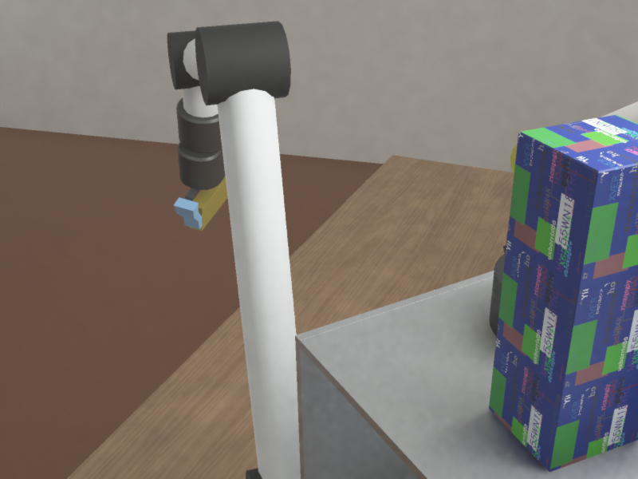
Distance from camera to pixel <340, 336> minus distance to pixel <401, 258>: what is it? -92.9 cm
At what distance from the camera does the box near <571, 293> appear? 42.3 cm
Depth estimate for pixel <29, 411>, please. 249.7 cm
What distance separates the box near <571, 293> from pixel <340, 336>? 23.0 cm
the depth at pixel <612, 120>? 45.1 cm
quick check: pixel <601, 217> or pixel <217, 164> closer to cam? pixel <601, 217>
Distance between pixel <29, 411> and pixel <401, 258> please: 155.5 cm
